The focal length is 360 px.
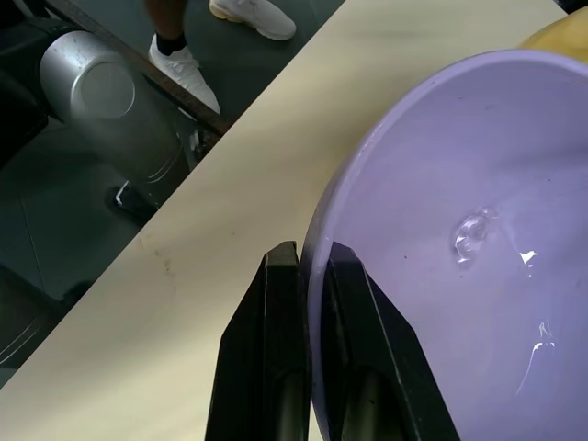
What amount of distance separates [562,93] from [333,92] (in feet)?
0.823

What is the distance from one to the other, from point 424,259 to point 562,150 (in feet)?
0.196

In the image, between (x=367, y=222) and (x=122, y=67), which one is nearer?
(x=367, y=222)

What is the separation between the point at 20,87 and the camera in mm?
316

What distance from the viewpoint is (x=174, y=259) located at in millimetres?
253

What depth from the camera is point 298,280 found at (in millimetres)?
73

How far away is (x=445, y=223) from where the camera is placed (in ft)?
0.435

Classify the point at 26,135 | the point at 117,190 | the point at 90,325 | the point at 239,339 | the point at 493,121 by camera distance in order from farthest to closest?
the point at 117,190 > the point at 26,135 > the point at 90,325 > the point at 493,121 > the point at 239,339

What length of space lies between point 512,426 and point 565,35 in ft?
0.647

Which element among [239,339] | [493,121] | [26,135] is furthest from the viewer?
[26,135]

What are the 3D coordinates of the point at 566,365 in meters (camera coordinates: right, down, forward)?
(0.106, 0.056, 0.137)

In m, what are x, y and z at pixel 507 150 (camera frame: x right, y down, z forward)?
(0.076, -0.024, 0.125)

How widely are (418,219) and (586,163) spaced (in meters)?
0.062

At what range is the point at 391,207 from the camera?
0.398 feet

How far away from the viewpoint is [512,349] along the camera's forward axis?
139 millimetres

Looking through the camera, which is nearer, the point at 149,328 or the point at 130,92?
the point at 149,328

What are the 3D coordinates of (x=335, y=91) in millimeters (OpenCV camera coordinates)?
(43, -119, 335)

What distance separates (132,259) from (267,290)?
200mm

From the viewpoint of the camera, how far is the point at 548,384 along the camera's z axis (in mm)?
136

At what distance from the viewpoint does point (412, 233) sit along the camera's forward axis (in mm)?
128

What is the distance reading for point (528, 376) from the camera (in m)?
0.137
